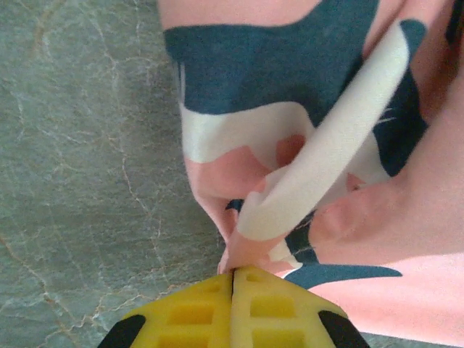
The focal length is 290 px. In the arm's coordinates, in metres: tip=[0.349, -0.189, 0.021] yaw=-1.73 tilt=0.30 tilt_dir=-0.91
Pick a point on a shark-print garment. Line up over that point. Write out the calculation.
Shark-print garment: at (322, 105)
Spot straight below the gripper: (227, 266)
Gap right in the picture ≈ 0.029 m
Gap up in the picture ≈ 0.055 m
Picture right, in the arm's axes = (cos(yaw), sin(yaw)) = (cos(-1.73), sin(-1.73)) = (-0.159, -0.987)
Picture up, in the arm's axes = (-sin(yaw), cos(yaw)) = (0.987, -0.159)
Move = gap right × picture right + gap up × picture up = 0.029 × (-0.159, -0.987) + 0.055 × (0.987, -0.159) = (0.050, -0.037) m
Target = tip + move = (0.349, -0.189) + (0.050, -0.037) = (0.399, -0.226) m
Distance to move = √(0.050² + (-0.037)²) = 0.062 m
Lined up before moving (within 0.02 m)? 0.062 ≥ 0.02, so no
